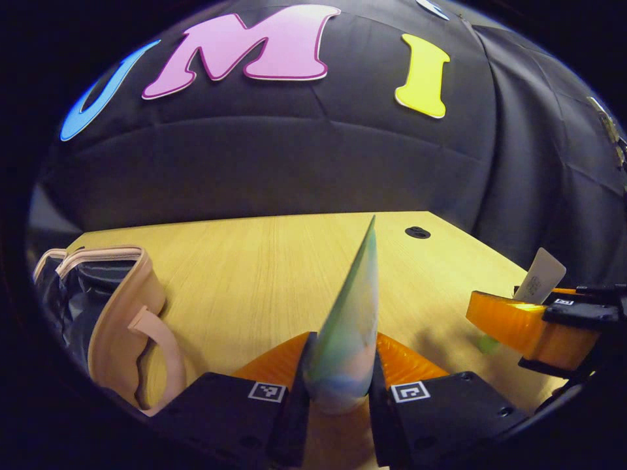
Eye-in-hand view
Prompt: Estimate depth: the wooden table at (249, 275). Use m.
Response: Depth: 0.274 metres.

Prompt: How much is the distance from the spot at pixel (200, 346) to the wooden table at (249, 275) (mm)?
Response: Roughly 133 millimetres.

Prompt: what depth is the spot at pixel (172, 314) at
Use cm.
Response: About 19.0 centimetres from the camera.

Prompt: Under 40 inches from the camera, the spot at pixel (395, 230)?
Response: Yes

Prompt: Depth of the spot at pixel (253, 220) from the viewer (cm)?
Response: 42.4 centimetres or so.

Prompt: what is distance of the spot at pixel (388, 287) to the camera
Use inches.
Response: The spot at pixel (388, 287) sits about 9.8 inches away.

